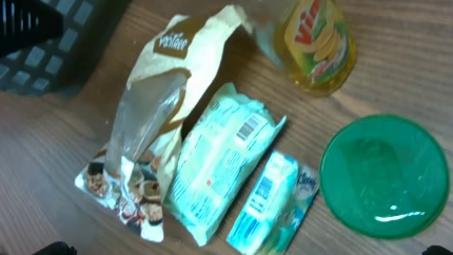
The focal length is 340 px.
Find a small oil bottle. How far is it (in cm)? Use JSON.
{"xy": [295, 23], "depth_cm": 20.2}
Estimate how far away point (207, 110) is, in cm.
31.8
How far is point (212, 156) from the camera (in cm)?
29.8
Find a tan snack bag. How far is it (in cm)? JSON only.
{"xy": [126, 176], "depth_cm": 27.6}
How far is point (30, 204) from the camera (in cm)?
43.7
